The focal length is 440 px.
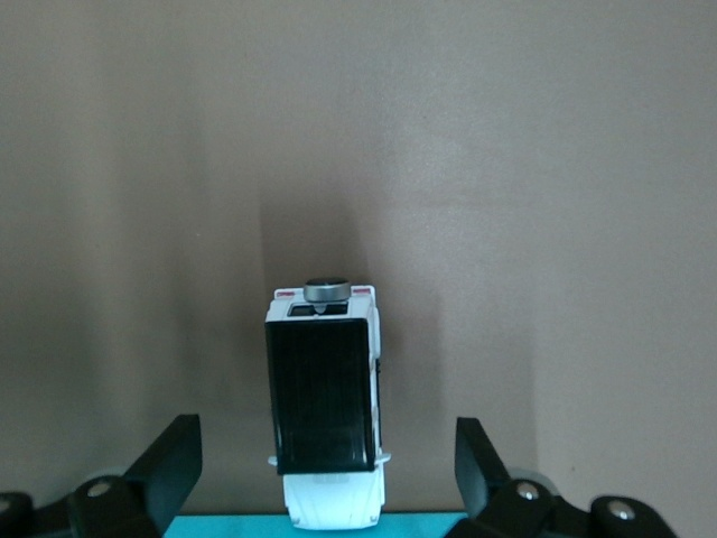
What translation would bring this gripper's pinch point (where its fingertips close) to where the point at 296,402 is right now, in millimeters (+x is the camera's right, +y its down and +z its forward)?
(-17, -3, 22)

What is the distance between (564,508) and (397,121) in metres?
0.173

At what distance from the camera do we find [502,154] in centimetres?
21.5

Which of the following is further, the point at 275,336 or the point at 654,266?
the point at 654,266

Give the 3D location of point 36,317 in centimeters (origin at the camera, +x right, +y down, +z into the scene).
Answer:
(-17.3, 2.5, 22.9)

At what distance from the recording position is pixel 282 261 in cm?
22.4

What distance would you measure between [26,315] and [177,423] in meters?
0.150

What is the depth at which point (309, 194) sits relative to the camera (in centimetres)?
21.9

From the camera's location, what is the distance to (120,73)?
0.691 feet

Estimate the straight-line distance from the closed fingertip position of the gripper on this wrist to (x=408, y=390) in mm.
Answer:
79

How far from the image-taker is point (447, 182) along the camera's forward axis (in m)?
0.217

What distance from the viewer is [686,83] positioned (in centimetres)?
21.0

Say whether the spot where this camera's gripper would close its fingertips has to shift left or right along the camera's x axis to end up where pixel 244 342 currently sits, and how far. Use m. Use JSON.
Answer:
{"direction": "left", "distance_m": 0.051}

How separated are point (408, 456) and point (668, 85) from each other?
232 millimetres

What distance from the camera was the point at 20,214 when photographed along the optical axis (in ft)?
0.724

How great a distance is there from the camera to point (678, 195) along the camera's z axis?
0.713 feet

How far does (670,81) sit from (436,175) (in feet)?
0.400

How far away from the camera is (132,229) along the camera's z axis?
8.72 inches

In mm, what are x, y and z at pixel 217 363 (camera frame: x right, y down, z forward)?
(-77, 50, 232)

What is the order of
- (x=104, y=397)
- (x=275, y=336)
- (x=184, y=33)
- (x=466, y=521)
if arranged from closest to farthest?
(x=466, y=521) → (x=275, y=336) → (x=184, y=33) → (x=104, y=397)

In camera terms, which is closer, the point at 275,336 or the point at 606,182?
the point at 275,336

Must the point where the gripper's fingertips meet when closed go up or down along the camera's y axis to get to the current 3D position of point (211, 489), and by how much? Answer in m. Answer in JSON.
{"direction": "down", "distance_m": 0.063}

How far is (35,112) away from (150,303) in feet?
0.359

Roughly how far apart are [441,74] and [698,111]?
12.8 centimetres

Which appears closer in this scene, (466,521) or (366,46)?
(466,521)

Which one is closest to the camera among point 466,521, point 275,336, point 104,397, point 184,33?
point 466,521

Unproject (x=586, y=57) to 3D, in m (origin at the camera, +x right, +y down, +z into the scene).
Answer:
(0.109, -0.103, 0.208)
